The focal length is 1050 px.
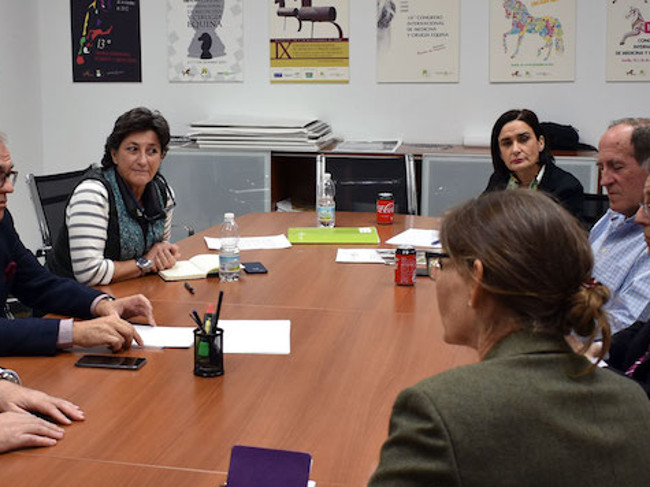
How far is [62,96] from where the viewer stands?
6514 millimetres

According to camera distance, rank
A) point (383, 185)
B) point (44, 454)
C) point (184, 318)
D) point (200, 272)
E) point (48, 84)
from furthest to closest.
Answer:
point (48, 84) → point (383, 185) → point (200, 272) → point (184, 318) → point (44, 454)

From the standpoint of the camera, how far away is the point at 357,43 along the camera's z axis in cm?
616

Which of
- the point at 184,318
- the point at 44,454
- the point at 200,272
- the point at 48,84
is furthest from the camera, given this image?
the point at 48,84

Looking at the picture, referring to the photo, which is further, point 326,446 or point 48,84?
point 48,84

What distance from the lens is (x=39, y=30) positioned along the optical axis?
6463mm

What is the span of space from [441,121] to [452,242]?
4.62 meters

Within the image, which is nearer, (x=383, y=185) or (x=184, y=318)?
(x=184, y=318)

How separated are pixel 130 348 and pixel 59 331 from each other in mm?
207

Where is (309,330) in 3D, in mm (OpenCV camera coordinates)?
(-44, 255, 3069)

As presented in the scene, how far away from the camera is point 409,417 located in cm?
139

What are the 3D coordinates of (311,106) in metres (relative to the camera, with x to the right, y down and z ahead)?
(-0.08, -0.81, 6.26)

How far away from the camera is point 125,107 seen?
21.2ft

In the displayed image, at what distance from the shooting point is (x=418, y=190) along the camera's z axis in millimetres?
5977

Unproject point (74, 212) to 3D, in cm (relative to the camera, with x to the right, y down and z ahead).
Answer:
(-91, -11, 378)

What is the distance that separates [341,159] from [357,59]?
774 millimetres

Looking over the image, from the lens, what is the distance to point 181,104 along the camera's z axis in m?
6.39

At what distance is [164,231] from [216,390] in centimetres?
181

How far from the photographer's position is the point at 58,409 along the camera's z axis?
227 centimetres

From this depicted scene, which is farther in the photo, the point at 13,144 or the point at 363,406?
the point at 13,144

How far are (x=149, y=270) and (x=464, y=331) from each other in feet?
7.65

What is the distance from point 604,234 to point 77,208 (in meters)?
1.86

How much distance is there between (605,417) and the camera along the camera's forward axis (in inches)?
57.6
